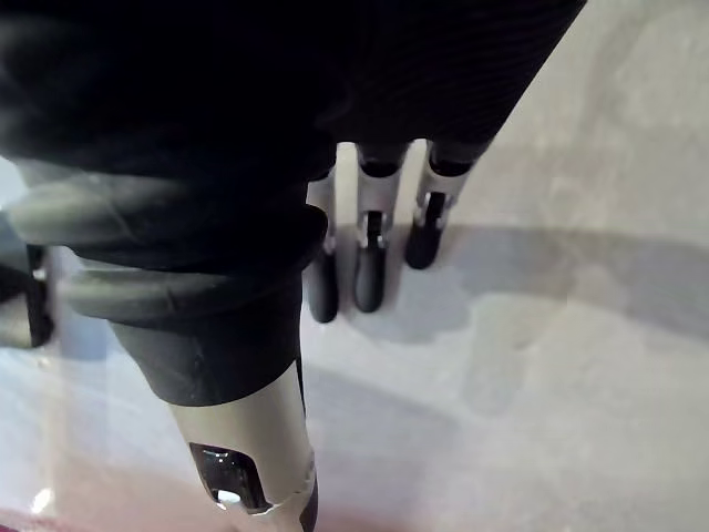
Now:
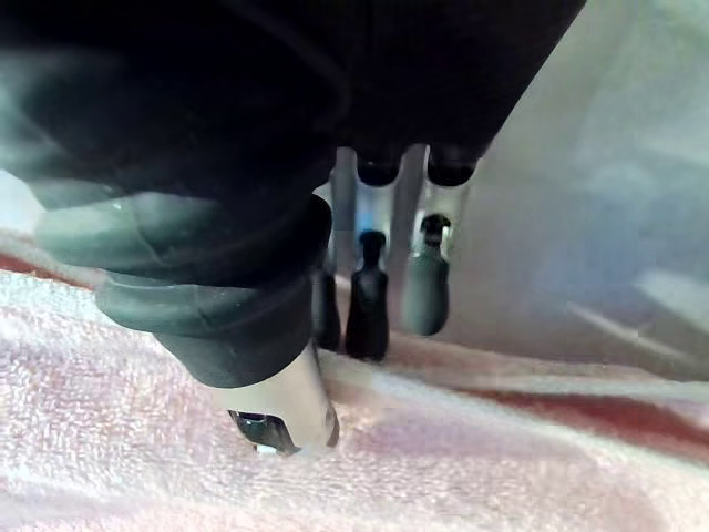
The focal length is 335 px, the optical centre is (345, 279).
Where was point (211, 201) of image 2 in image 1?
on the gripper
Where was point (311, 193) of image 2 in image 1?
on the gripper
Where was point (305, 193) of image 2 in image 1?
on the gripper
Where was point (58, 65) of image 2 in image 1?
on the gripper
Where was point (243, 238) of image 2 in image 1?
on the gripper
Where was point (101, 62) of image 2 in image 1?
on the gripper
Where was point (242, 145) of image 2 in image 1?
on the gripper
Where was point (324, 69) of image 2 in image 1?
on the gripper
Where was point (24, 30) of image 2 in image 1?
on the gripper
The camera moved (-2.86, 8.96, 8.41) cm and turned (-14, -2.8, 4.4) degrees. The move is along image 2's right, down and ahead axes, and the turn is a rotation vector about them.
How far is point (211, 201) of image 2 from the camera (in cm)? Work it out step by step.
Match in image 1: it moves with the camera, so can't triangulate
Depth by eye: about 5.6 cm
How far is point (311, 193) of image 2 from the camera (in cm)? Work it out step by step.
Match in image 1: it moves with the camera, so can't triangulate
Depth by eye: about 7.2 cm
